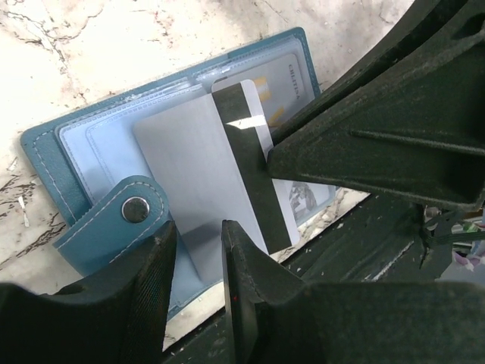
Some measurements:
Q1. Is the white credit card at pixel 201,140 beyond where the jaws end up after a 6 centimetres advance along their pointing direction?
A1. no

Q2. Does the extended centerline of the gripper come within 5 centimetres of the white credit card at pixel 201,140?
A2. yes

